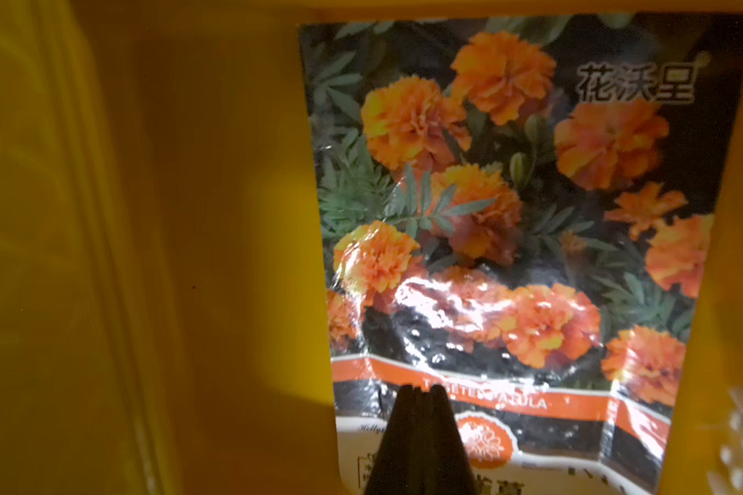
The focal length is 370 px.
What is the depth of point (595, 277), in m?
0.127
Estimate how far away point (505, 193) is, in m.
0.125
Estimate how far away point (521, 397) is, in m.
0.139
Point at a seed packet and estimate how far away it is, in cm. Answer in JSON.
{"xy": [521, 146], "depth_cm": 12.1}
